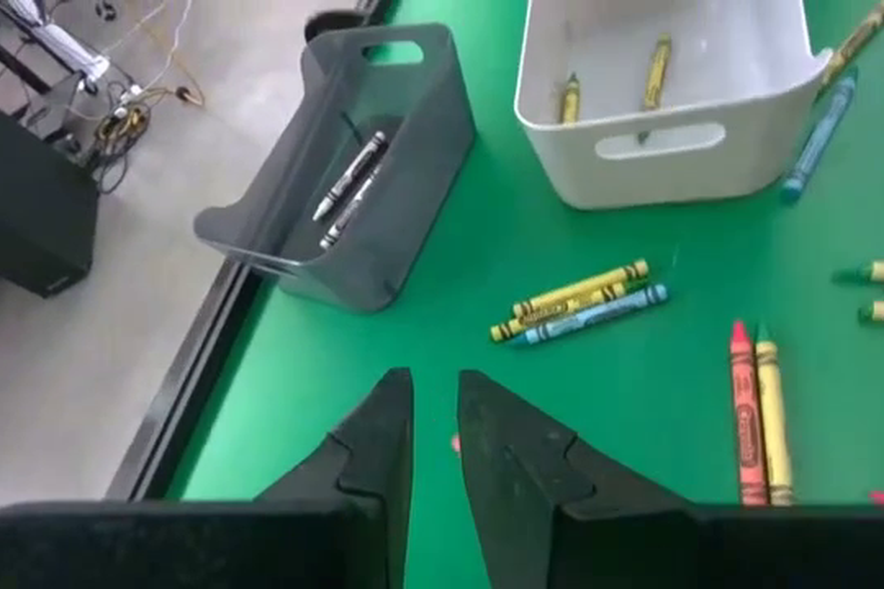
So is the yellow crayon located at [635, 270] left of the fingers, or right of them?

The yellow crayon located at [635, 270] lies to the gripper's right.

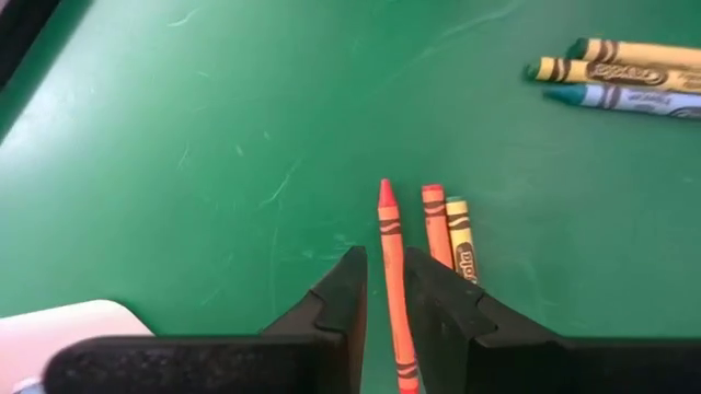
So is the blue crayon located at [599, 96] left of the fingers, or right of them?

The blue crayon located at [599, 96] lies to the gripper's right.

